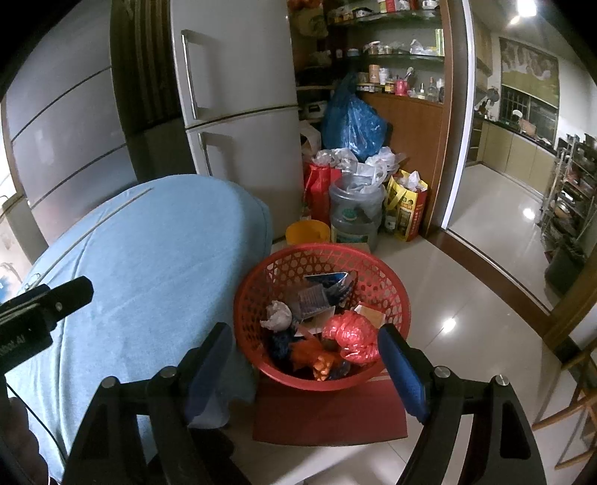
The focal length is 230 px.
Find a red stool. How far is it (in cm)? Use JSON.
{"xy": [328, 414], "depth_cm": 31.2}
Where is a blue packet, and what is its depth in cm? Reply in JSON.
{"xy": [332, 284], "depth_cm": 41.2}
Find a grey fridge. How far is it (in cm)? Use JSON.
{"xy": [239, 112], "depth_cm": 81.4}
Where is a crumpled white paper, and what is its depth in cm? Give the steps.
Position in the image: (278, 315)
Edge pixels: (272, 330), (284, 303)
Span in the image = √((284 − 272)² + (330 − 303)²) = 30 px
Real span ≈ 4.9 cm
Depth = focal length × real span ÷ span in the image = 230 × 4.9 ÷ 30 = 37.6 cm
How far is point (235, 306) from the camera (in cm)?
30.5
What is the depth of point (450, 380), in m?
0.063
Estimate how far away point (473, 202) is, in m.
1.633
